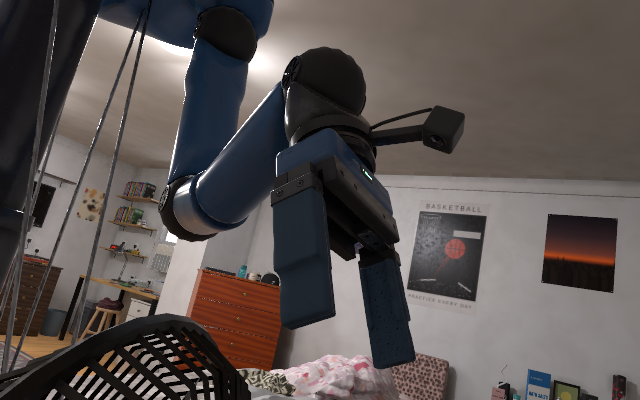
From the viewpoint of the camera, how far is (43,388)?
0.171 meters

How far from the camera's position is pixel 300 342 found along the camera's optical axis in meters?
3.978

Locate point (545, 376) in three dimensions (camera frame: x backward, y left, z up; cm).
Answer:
(-283.1, -148.6, -116.3)

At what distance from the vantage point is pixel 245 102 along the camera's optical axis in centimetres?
314.9

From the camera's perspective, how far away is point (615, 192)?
9.973ft

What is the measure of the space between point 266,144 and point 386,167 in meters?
3.508

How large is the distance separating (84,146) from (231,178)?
5921 millimetres

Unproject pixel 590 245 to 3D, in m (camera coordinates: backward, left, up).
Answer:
(-3.023, -1.903, -0.320)

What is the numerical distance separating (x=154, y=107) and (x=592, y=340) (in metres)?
3.739

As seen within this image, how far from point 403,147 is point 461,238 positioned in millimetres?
900

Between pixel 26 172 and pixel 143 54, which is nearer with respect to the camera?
pixel 26 172

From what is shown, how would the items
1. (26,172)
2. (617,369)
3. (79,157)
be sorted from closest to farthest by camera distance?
(26,172), (617,369), (79,157)

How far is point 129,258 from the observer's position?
568.0 centimetres

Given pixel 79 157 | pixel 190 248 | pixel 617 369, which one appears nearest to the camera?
pixel 617 369

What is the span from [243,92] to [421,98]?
77.66 inches

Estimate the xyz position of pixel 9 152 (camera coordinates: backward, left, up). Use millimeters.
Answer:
(-657, 475, 73)

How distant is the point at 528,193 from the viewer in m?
3.345

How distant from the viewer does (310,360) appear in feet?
12.693

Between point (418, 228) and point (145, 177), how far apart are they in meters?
4.093

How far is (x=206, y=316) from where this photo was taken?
3.564 meters

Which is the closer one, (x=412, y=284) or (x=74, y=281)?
(x=412, y=284)

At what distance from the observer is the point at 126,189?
5.937 metres

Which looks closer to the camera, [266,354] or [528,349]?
[528,349]
